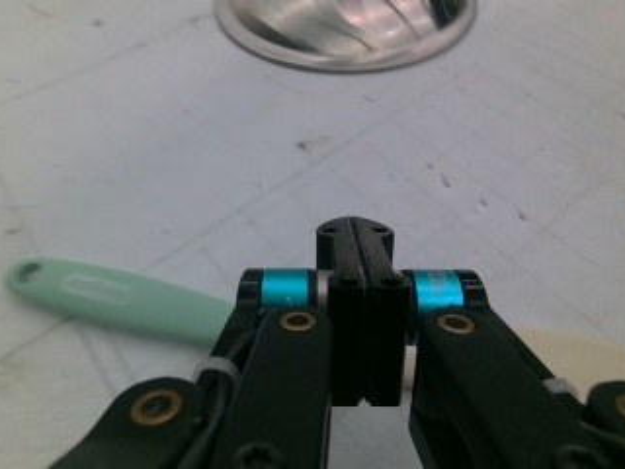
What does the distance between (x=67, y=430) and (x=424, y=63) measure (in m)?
0.21

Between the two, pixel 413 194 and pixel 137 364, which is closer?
pixel 137 364

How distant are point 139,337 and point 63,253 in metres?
0.05

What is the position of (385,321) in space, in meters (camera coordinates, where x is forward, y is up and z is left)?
(0.074, -0.015, -0.013)

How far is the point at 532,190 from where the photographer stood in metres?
0.16

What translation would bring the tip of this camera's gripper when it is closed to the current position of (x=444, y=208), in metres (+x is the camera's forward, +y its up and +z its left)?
(0.045, 0.017, -0.040)

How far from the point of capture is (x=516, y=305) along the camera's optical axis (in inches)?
5.33

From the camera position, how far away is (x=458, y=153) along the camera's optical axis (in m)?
0.17

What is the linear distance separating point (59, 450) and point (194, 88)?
0.16 m

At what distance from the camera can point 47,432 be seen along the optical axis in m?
0.12

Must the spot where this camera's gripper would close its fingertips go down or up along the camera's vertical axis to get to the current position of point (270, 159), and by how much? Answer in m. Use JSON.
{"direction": "up", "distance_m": 0.038}

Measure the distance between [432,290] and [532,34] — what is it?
0.21m

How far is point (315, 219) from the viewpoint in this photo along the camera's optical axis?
0.16m

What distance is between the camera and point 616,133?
0.18m

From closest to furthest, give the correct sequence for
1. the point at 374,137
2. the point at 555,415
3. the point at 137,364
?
the point at 555,415
the point at 137,364
the point at 374,137

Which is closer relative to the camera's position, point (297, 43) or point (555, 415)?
point (555, 415)

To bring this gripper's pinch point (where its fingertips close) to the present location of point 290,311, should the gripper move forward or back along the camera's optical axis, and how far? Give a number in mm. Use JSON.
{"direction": "back", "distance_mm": 43}

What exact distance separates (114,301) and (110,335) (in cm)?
1.0

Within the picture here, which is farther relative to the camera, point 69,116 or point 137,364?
point 69,116

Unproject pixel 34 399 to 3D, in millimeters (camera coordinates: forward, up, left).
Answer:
(121, -48, 81)

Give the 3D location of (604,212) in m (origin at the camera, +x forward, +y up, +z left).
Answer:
(0.156, 0.008, -0.108)

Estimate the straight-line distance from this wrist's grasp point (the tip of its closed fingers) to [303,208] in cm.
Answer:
5.1

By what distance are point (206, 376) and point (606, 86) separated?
0.737 feet

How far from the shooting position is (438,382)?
0.201ft

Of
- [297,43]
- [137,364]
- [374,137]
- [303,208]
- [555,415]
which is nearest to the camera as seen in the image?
[555,415]

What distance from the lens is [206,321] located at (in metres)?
0.12

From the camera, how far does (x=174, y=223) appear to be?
157mm
